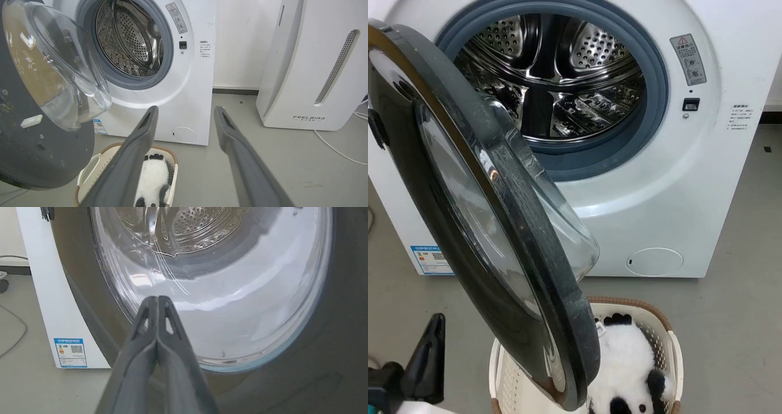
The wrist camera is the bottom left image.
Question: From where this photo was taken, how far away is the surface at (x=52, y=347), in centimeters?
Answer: about 57.2 cm

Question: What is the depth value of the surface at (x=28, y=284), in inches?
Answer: about 37.3 in

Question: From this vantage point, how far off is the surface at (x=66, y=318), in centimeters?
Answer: about 51.9 cm

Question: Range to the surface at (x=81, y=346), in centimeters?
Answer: about 58.1 cm

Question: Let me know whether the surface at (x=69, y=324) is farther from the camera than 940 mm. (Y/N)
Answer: N

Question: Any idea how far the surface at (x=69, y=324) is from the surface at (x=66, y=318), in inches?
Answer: about 0.8 in

